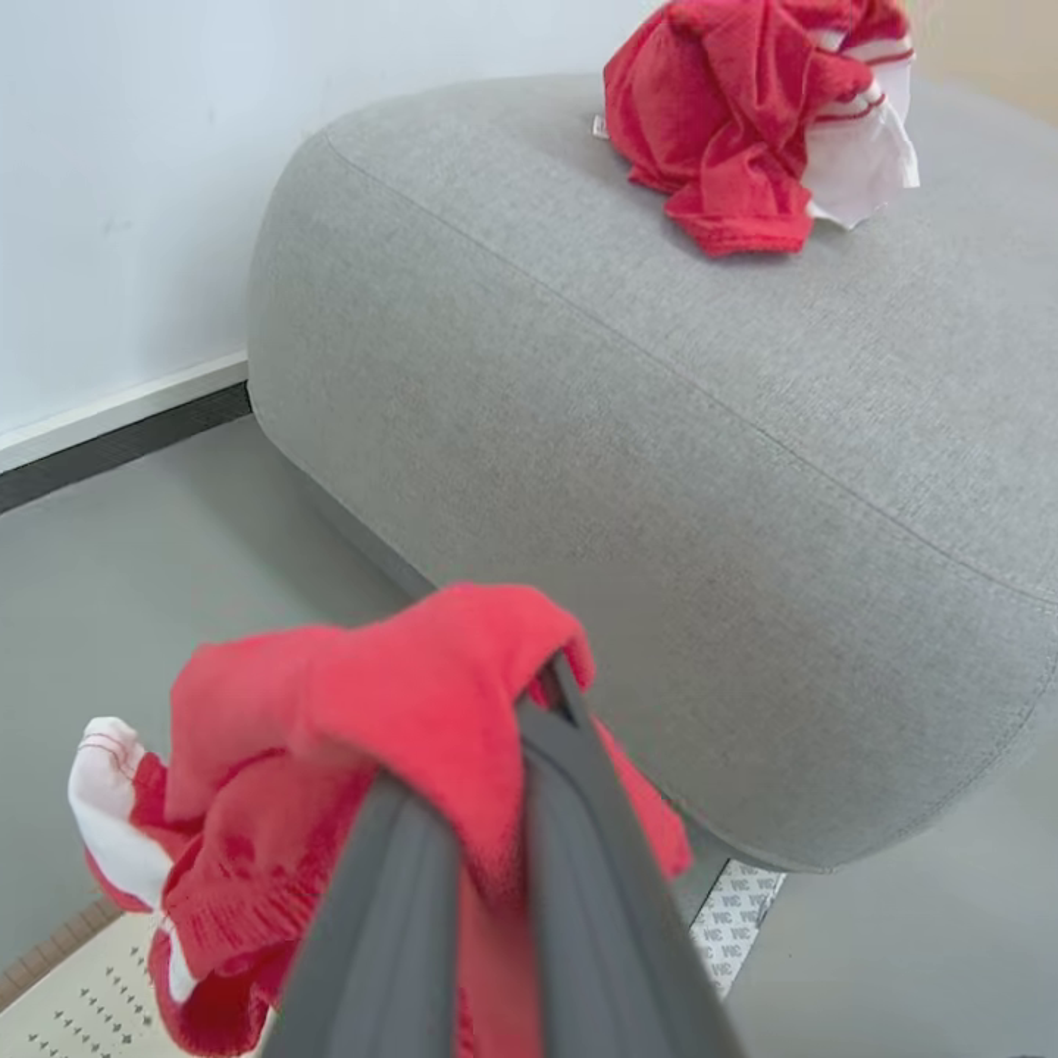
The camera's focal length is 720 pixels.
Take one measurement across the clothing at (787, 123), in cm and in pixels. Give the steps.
True size ≈ 15.2 cm
Edge pixels: (609, 132), (902, 118)
Size in pixels = √((902 − 609)² + (132 − 118)²) = 293 px
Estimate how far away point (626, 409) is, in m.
0.355
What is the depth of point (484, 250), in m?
0.388
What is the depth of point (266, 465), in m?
0.693
